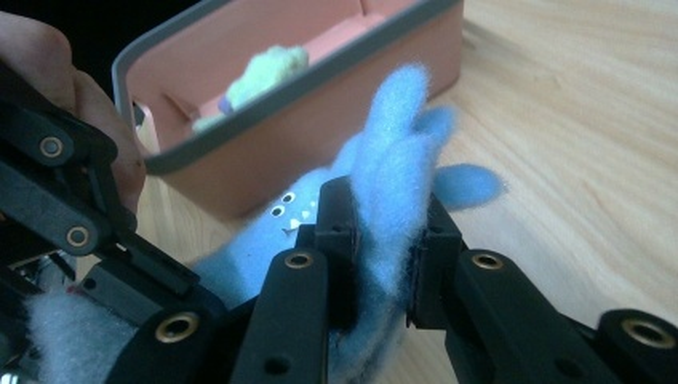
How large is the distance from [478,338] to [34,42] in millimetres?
130

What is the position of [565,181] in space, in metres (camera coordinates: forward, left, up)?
(0.215, -0.141, 0.006)

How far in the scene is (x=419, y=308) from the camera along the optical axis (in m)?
0.078

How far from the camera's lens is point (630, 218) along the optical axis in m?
0.191

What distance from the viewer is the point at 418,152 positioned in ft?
0.260

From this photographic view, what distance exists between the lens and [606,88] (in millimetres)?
245

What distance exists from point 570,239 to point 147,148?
1.119 ft

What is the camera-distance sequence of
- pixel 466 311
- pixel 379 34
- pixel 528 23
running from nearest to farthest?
pixel 466 311 < pixel 379 34 < pixel 528 23

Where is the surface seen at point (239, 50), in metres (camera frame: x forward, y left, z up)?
(0.365, 0.105, 0.149)

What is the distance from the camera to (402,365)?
7.25 inches

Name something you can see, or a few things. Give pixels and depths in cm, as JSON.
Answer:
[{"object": "tray", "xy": [320, 112], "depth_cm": 24.1}, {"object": "plush toy", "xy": [405, 151], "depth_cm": 8.0}]

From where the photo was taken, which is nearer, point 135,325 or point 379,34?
point 135,325

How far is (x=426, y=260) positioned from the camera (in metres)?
0.075

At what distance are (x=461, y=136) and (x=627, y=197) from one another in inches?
4.17

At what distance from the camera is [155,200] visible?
32.0 cm

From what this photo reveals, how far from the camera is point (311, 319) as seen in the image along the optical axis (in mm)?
55

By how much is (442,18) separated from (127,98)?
249mm

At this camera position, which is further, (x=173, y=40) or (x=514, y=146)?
(x=173, y=40)
